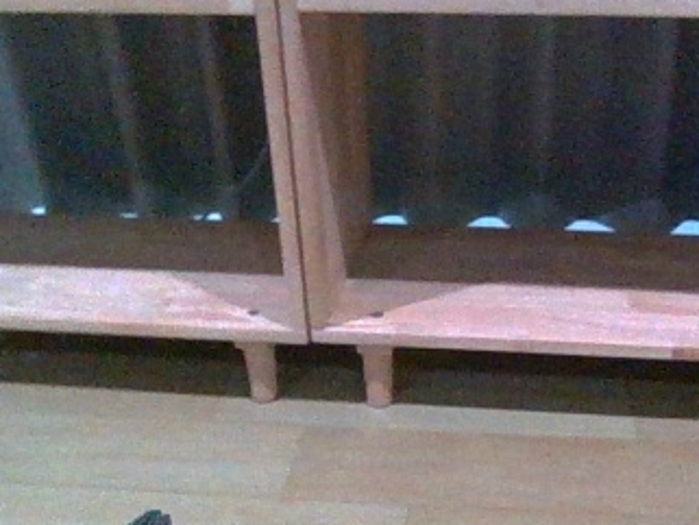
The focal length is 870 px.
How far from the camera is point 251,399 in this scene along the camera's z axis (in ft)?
3.52

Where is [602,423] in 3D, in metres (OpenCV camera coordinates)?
(0.297, 0.189, 0.983)

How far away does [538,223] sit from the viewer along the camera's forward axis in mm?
1134

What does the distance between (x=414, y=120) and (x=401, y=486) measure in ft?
1.51

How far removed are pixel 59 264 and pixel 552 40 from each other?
2.217 feet

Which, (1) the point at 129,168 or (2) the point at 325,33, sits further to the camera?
(1) the point at 129,168

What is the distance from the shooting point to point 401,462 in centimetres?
95.0

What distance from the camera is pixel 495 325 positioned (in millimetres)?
977

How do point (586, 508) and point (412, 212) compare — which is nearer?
point (586, 508)

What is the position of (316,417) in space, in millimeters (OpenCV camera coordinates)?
(-38, 185, 1031)

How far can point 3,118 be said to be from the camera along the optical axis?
1210mm

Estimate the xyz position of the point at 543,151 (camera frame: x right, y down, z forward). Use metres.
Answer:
(0.245, -0.139, 1.092)

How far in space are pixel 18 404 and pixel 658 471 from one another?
768 millimetres

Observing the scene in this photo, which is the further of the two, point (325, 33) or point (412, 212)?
point (412, 212)

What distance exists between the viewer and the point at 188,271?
113.3 centimetres

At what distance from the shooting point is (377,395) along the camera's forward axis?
102.7 cm

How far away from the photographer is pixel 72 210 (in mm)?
1257

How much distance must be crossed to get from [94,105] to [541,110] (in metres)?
0.57

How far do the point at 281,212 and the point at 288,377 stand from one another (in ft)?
0.87

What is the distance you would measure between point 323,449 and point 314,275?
0.20m

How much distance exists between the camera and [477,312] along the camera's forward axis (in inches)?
39.53
